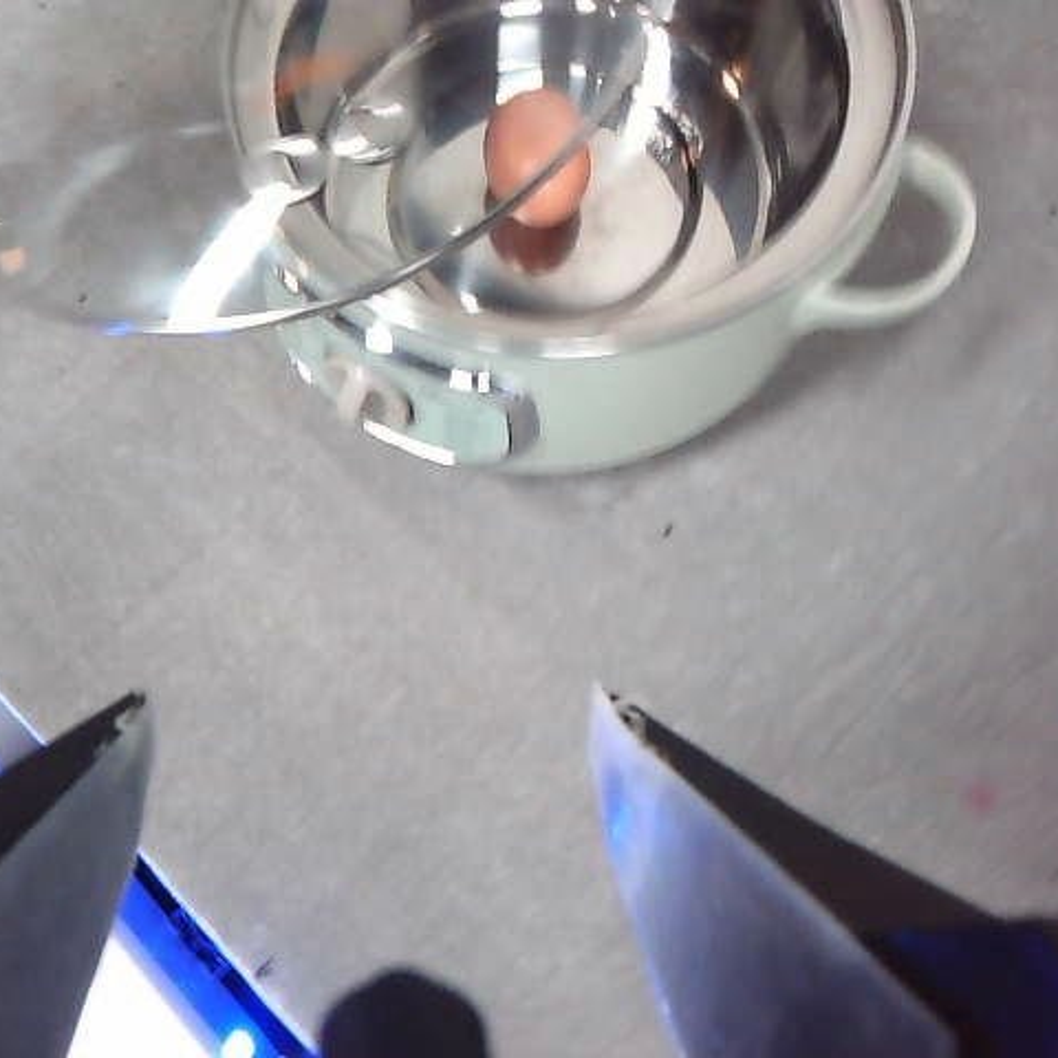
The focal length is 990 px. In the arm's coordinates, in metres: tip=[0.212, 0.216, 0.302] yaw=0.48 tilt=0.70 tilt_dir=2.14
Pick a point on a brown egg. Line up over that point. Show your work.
Brown egg: pixel (536, 159)
Going straight down, the gripper lands at: (432, 818)
Offset right in the image: about 0.043 m
Offset up in the image: about 0.248 m
Image right, in the arm's axes = (cos(yaw), sin(yaw)) = (cos(0.48), sin(0.48)) = (0.887, 0.462)
Image up, in the arm's axes = (-sin(yaw), cos(yaw)) = (-0.462, 0.887)
Move = offset right * image right + offset up * image up = 0.043 * (0.887, 0.462) + 0.248 * (-0.462, 0.887) = (-0.076, 0.240) m
Goal = tip + move = (0.212, 0.216) + (-0.076, 0.240) = (0.136, 0.456) m
Distance to move = sqrt((-0.076)^2 + 0.240^2) = 0.252 m
Lined up to begin with (within 0.02 m)? 0.252 >= 0.02, so no
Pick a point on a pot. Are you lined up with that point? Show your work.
Pot: pixel (638, 378)
Going straight down, the gripper lands at: (432, 818)
Offset right in the image: about 0.072 m
Offset up in the image: about 0.138 m
Image right, in the arm's axes = (cos(yaw), sin(yaw)) = (cos(0.48), sin(0.48)) = (0.887, 0.462)
Image up, in the arm's axes = (-sin(yaw), cos(yaw)) = (-0.462, 0.887)
Move = offset right * image right + offset up * image up = 0.072 * (0.887, 0.462) + 0.138 * (-0.462, 0.887) = (0.000, 0.156) m
Goal = tip + move = (0.212, 0.216) + (0.000, 0.156) = (0.212, 0.372) m
Distance to move = sqrt(0.000^2 + 0.156^2) = 0.156 m
Lined up (within 0.02 m)? 0.156 >= 0.02, so no
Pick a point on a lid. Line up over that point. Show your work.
Lid: pixel (109, 219)
Going straight down, the gripper lands at: (432, 818)
Offset right in the image: about -0.163 m
Offset up in the image: about 0.288 m
Image right, in the arm's axes = (cos(yaw), sin(yaw)) = (cos(0.48), sin(0.48)) = (0.887, 0.462)
Image up, in the arm's axes = (-sin(yaw), cos(yaw)) = (-0.462, 0.887)
Move = offset right * image right + offset up * image up = -0.163 * (0.887, 0.462) + 0.288 * (-0.462, 0.887) = (-0.278, 0.180) m
Goal = tip + move = (0.212, 0.216) + (-0.278, 0.180) = (-0.066, 0.396) m
Distance to move = sqrt((-0.278)^2 + 0.180^2) = 0.331 m
Lined up to begin with (within 0.02 m)? 0.331 >= 0.02, so no
